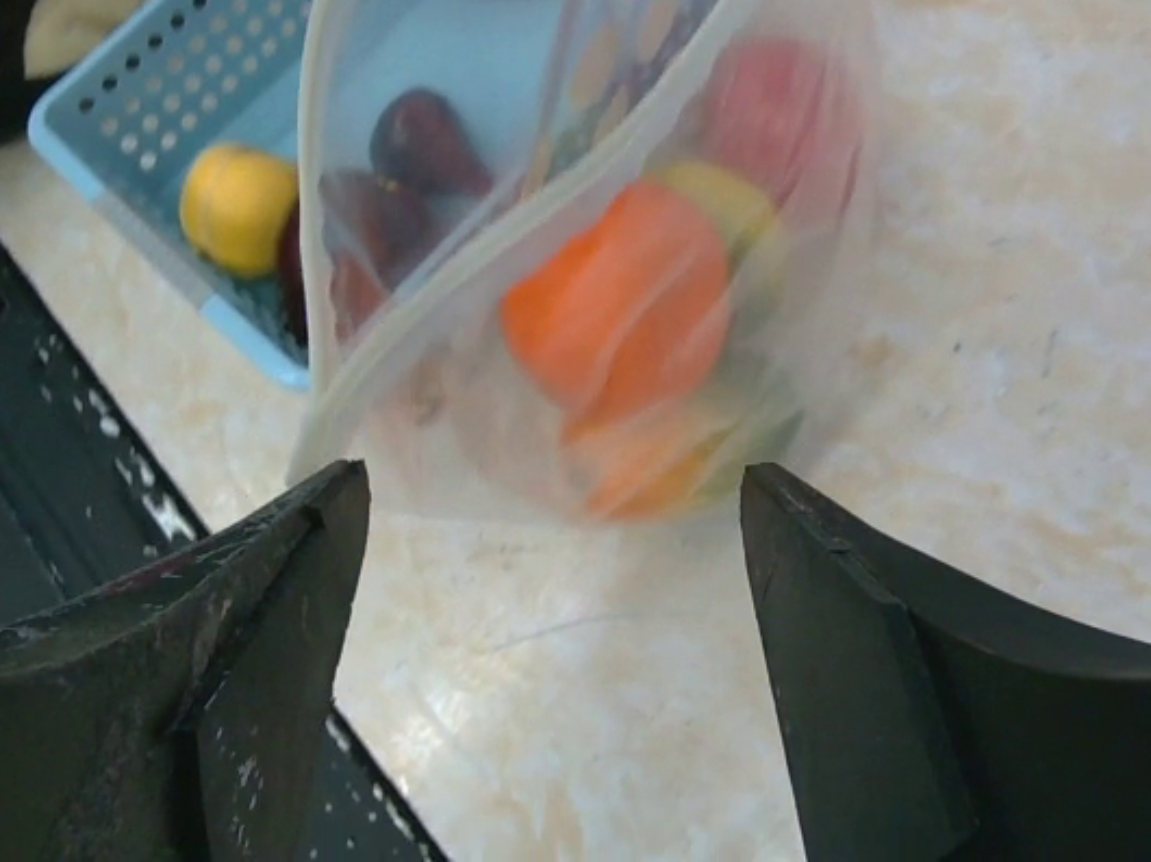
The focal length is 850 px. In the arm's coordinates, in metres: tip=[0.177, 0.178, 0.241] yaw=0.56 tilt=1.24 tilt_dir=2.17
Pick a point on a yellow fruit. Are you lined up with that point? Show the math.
Yellow fruit: at (237, 189)
Where the gripper would land if it went straight down: (627, 588)
Gap right in the image ≈ -0.170 m
Gap up in the image ≈ 0.170 m
Image right, in the arm's axes = (cos(yaw), sin(yaw)) = (cos(0.56), sin(0.56)) = (0.847, 0.531)
Image up, in the arm's axes = (-sin(yaw), cos(yaw)) = (-0.531, 0.847)
Move = gap right × image right + gap up × image up = -0.170 × (0.847, 0.531) + 0.170 × (-0.531, 0.847) = (-0.234, 0.054) m
New position = tip + move = (0.177, 0.178) + (-0.234, 0.054) = (-0.057, 0.232) m
Distance to move = √((-0.234)² + 0.054²) = 0.240 m
Lined up (within 0.02 m)? 0.240 ≥ 0.02, so no
